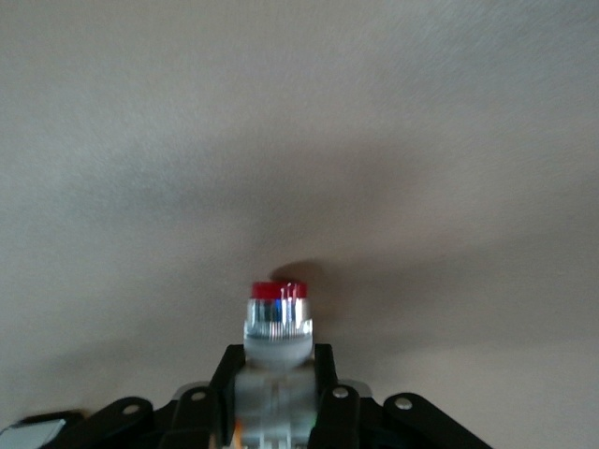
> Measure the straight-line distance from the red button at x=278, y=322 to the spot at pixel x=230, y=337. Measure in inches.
2 inches
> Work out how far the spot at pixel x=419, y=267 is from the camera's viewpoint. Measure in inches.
6 inches
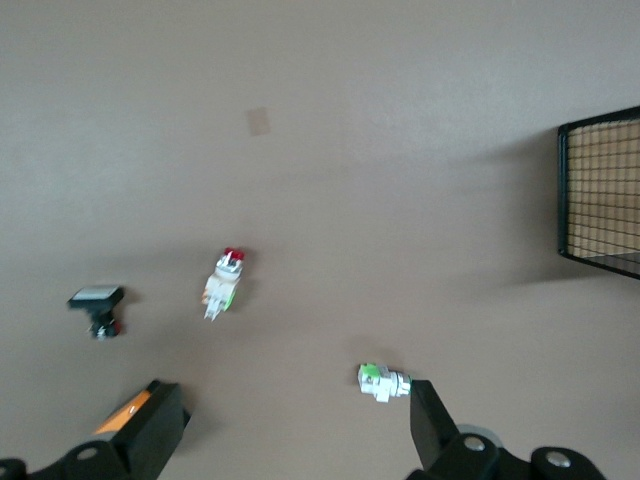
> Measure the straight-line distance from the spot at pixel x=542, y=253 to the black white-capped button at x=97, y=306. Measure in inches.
21 inches
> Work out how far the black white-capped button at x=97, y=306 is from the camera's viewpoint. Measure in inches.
17 inches
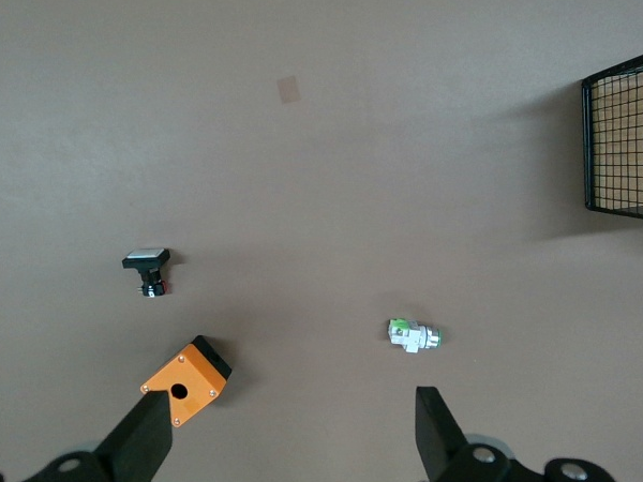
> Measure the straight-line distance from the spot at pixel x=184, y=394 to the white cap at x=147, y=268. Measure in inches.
7 inches
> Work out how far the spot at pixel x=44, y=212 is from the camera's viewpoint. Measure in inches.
22 inches
